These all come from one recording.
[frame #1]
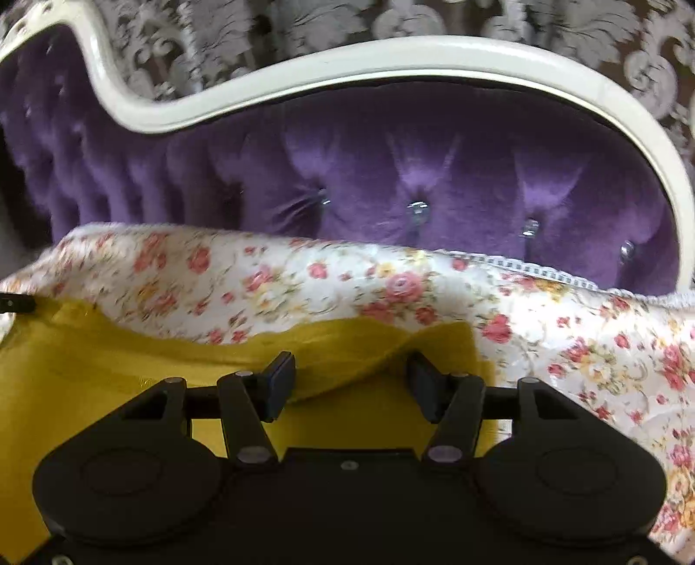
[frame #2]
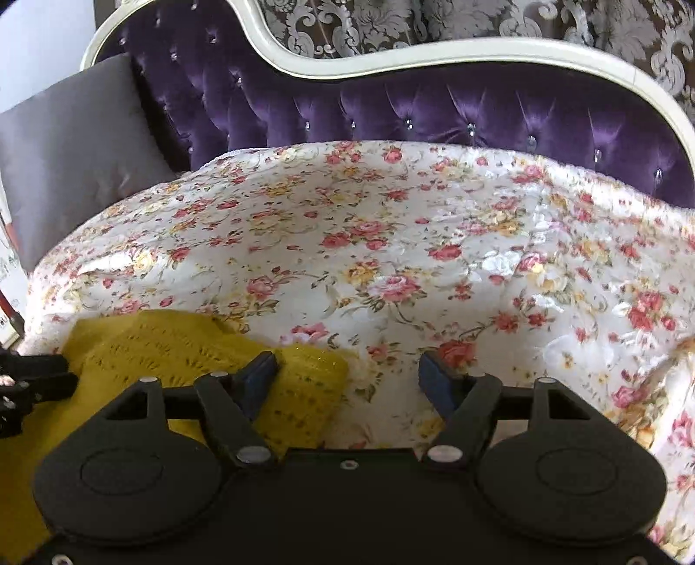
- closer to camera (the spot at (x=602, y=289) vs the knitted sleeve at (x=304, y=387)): The knitted sleeve at (x=304, y=387).
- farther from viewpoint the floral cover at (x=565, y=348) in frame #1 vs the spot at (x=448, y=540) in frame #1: The floral cover at (x=565, y=348) in frame #1.
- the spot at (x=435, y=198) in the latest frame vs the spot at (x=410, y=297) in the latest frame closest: The spot at (x=410, y=297) in the latest frame.
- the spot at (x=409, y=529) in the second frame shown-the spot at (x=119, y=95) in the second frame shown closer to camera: The spot at (x=409, y=529) in the second frame shown.
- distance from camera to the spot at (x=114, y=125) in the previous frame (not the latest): 14 inches.
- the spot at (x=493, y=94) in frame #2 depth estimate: 13 inches.
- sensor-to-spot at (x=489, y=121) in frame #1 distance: 8 inches.
